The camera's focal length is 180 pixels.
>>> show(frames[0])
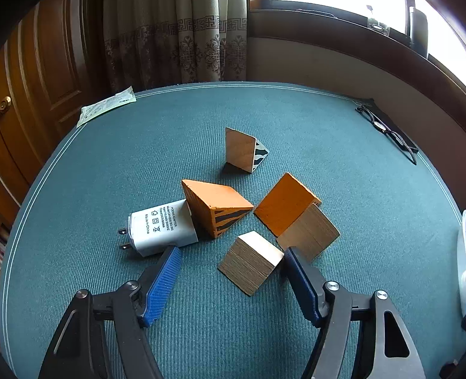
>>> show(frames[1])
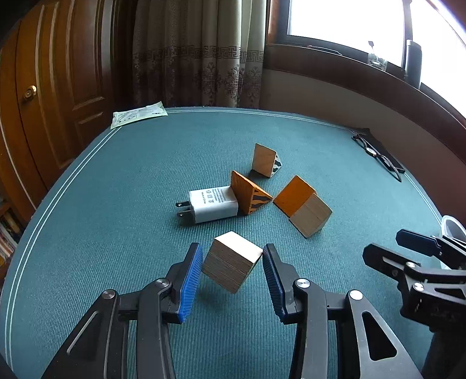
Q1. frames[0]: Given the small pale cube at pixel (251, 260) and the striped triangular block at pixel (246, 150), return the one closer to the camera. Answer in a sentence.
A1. I'd say the small pale cube.

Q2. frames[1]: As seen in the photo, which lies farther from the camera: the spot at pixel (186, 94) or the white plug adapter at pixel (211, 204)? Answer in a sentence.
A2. That would be the spot at pixel (186, 94).

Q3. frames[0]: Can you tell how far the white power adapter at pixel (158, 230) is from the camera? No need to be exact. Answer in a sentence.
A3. It's about 109 mm away.

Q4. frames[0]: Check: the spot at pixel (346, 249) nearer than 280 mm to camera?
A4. Yes.

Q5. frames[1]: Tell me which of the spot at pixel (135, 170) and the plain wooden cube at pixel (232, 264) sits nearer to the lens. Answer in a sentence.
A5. The plain wooden cube at pixel (232, 264) is closest.

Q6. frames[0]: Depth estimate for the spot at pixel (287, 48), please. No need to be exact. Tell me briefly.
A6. 441 mm, roughly.

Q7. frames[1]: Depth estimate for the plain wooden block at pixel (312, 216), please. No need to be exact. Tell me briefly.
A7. Close to 173 mm.

